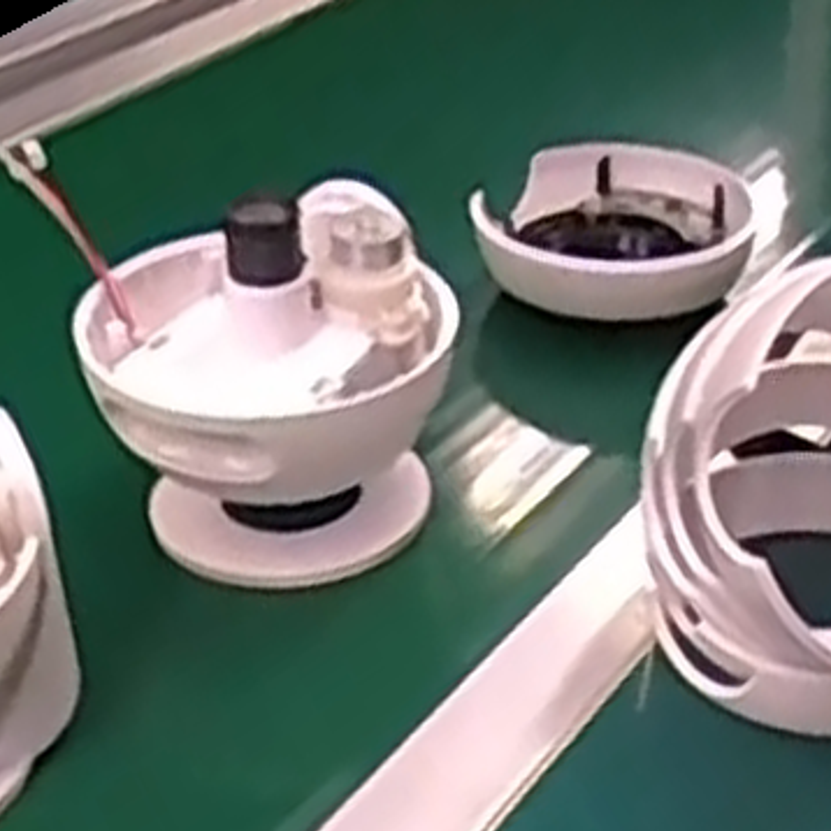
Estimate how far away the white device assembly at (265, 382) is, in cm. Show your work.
Endpoints: (234, 204), (391, 558)
Physical size ≈ 12.7 cm
Size in the image = √((391 - 234)² + (558 - 204)²) = 387 px
Focal length ≈ 1770 px
Distance from the camera = focal length × physical size / size in the image = 1770 × 12.7 / 387 = 58.1 cm
